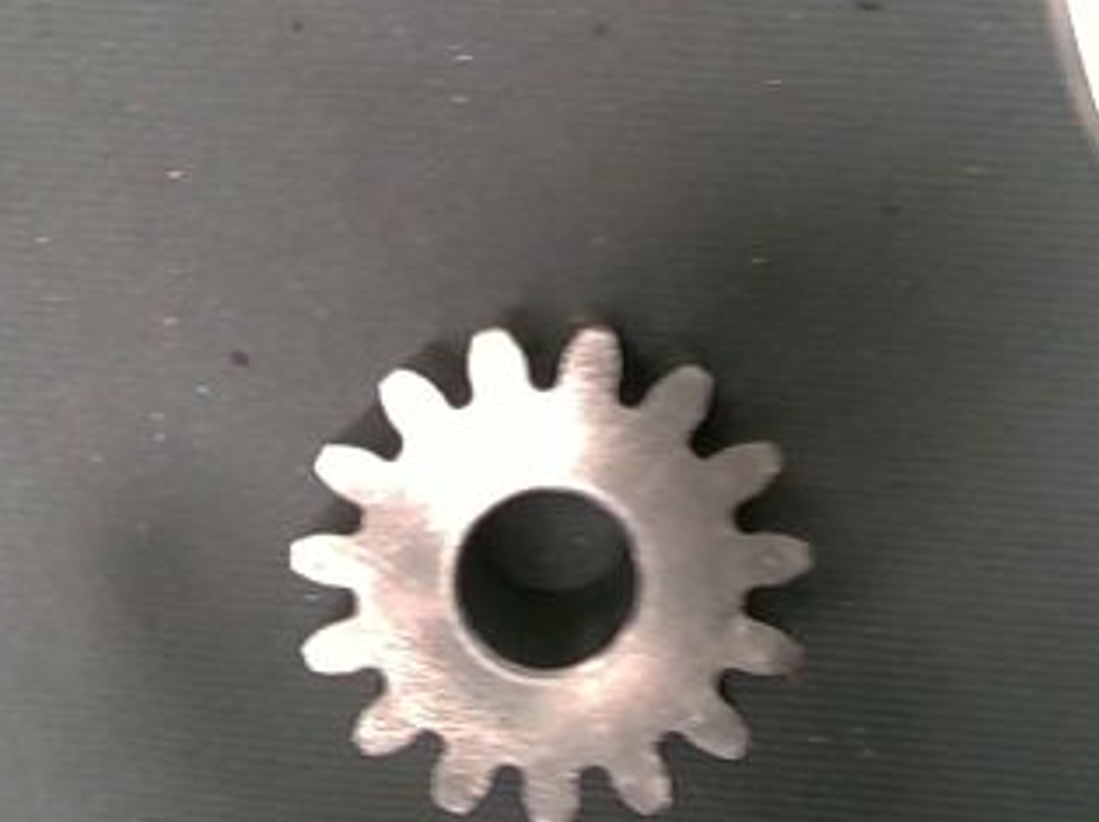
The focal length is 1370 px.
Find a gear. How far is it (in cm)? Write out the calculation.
Location: (498, 449)
Edges: (316, 580), (782, 580)
Size in pixels = 782 - 316 = 466 px
Actual size: about 3.7 cm
Distance = focal length * actual size / size in pixels = 1370 * 3.7 / 466 = 10.9 cm
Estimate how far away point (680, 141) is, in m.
0.130
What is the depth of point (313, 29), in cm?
13.1
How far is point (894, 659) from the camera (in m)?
0.132
